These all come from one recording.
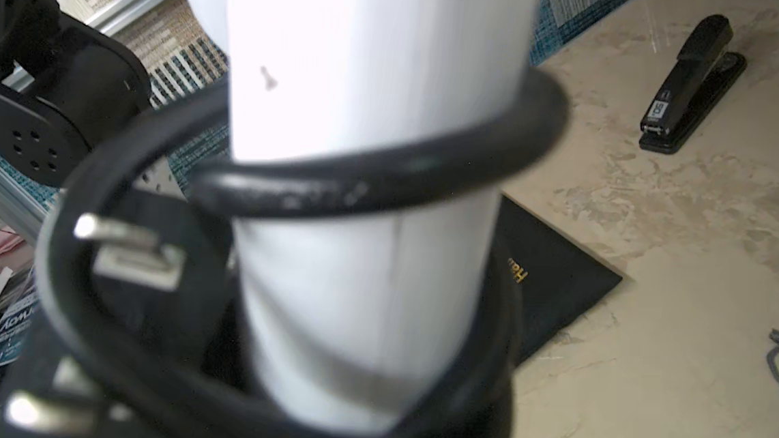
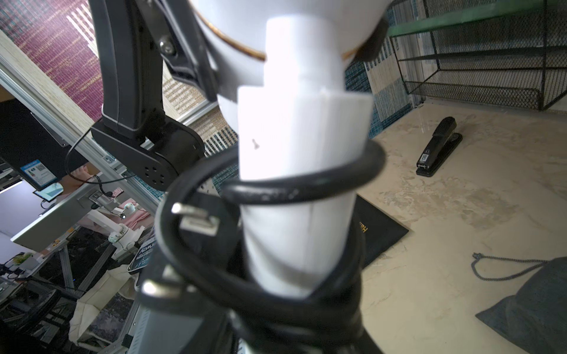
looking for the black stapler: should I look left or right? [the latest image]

right

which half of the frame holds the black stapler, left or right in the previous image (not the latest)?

right

